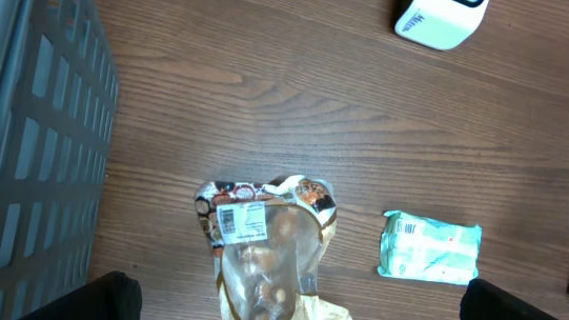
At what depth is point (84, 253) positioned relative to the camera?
0.298 meters

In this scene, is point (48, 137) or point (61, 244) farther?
point (61, 244)

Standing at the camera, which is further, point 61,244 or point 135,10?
point 135,10

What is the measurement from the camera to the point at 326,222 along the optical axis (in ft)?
1.199

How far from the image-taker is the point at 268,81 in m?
0.394

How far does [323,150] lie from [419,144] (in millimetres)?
128

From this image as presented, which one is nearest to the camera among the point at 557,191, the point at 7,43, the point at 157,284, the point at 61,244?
the point at 7,43

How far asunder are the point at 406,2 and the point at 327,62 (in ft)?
0.394

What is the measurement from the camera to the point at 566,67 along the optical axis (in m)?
0.494

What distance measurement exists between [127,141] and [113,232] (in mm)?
92

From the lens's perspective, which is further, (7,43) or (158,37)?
(158,37)

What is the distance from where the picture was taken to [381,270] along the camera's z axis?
390mm

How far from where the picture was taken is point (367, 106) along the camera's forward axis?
16.43 inches

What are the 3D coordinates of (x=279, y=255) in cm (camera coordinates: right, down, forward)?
(-0.5, 10.5, 37.5)

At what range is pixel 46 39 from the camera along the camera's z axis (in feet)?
0.496

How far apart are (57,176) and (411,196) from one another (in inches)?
14.34

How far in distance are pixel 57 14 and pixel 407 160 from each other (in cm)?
37.3

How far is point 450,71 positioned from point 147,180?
1.310 ft

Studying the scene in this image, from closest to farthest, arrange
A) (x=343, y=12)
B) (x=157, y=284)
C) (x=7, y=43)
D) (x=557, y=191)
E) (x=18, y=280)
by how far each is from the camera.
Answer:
(x=7, y=43)
(x=18, y=280)
(x=157, y=284)
(x=343, y=12)
(x=557, y=191)

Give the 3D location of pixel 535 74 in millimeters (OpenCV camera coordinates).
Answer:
(365, -125, 481)

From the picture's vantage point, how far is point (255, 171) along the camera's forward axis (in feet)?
1.247

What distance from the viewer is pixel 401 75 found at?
43.2cm

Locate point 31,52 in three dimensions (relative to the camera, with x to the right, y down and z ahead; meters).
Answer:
(-0.098, -0.042, 0.137)
